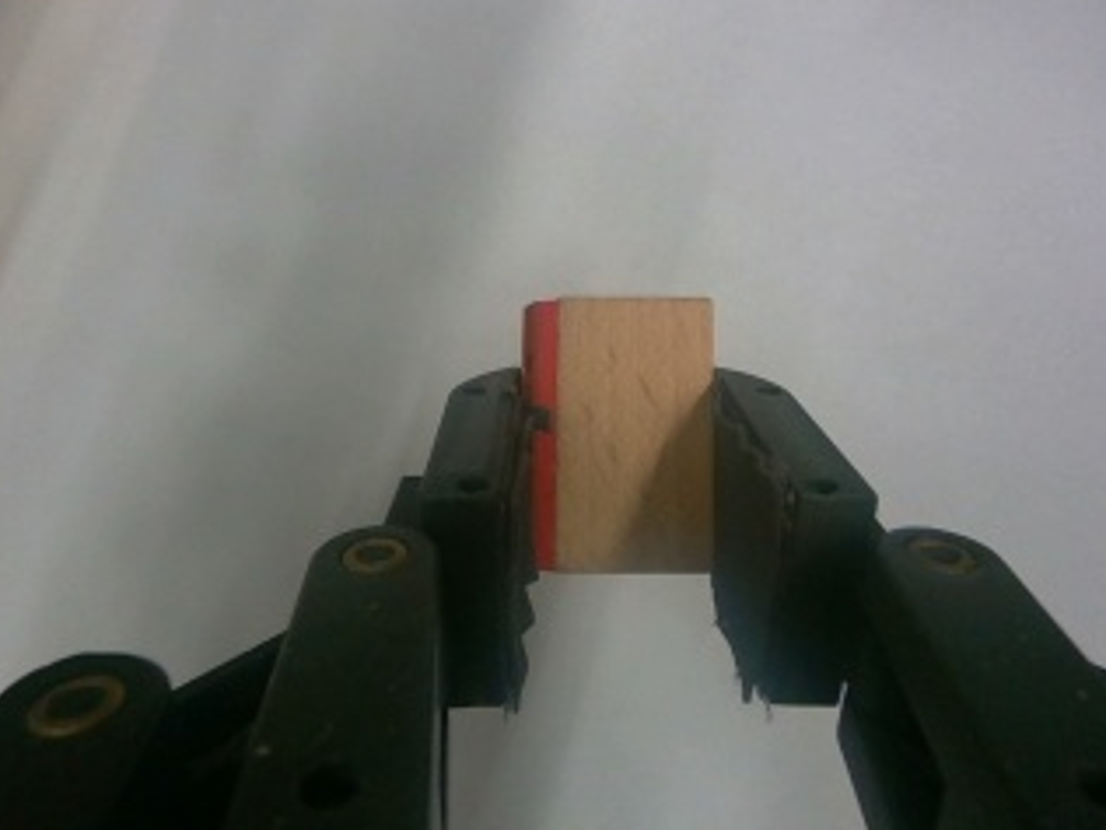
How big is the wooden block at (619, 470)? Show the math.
True span ≈ 3.0 cm
Endpoints: (619, 299), (619, 569)
Span in the image = 569 - 299 = 270 px
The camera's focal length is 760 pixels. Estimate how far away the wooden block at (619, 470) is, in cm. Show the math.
Distance = focal length · true span / span in the image = 760 · 3.0 / 270 = 8.4 cm
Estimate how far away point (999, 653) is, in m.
0.057
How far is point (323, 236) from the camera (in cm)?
17.1
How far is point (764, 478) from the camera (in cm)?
7.5
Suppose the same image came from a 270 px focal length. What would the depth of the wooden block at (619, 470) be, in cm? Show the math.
Distance = focal length · true span / span in the image = 270 · 3.0 / 270 = 3.0 cm
